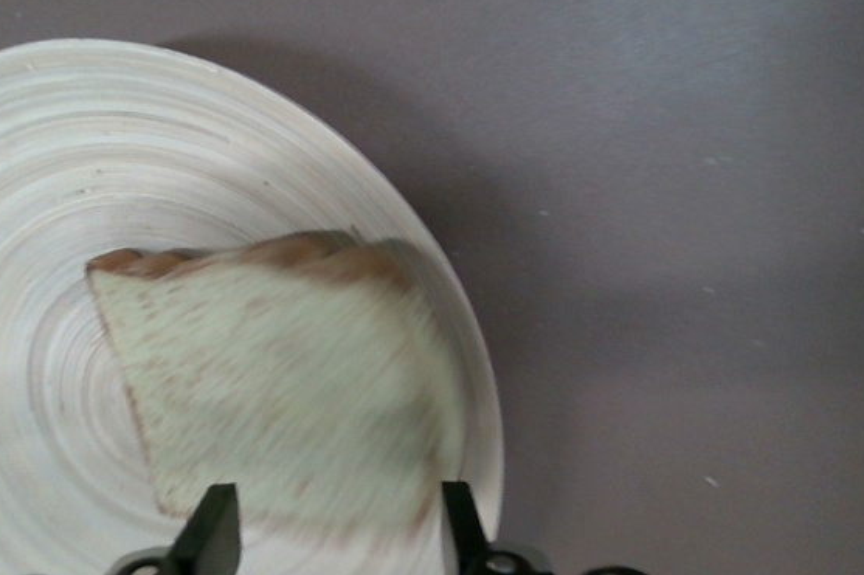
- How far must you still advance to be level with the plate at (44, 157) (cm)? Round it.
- 8 cm
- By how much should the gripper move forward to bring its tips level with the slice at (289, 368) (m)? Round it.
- 0.05 m
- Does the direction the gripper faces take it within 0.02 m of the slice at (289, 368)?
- no
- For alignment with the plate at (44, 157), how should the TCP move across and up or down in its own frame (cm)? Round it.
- left: 12 cm, then up: 10 cm
